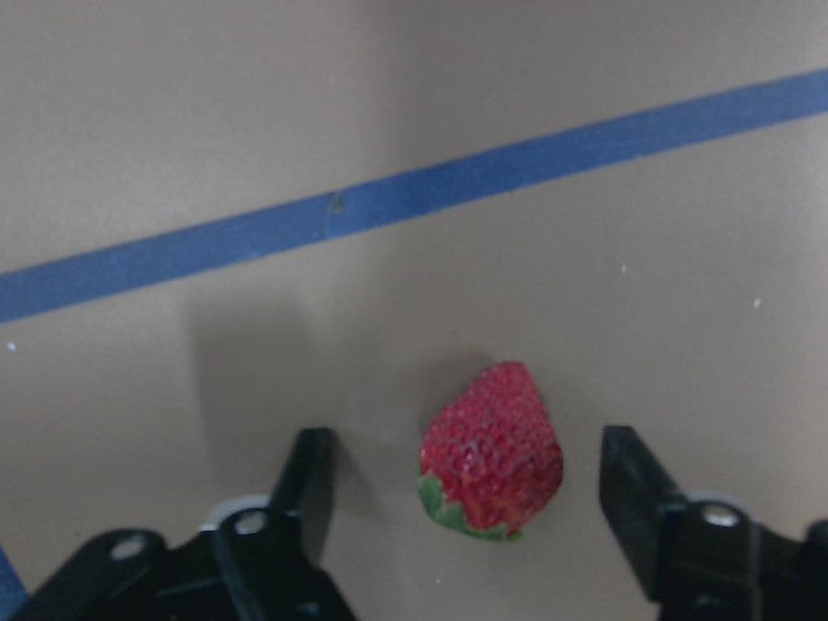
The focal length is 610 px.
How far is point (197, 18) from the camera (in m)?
0.113
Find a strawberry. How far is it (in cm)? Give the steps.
Location: (489, 453)
Opposite edges: (437, 520), (542, 403)
Size in pixels = sqrt((542 - 437)**2 + (520 - 403)**2) = 157 px
Real size ~ 3.5 cm
Distance = focal length * real size / size in pixels = 610 * 3.5 / 157 = 13.6 cm
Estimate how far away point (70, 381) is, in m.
0.131
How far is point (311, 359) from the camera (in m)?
0.140
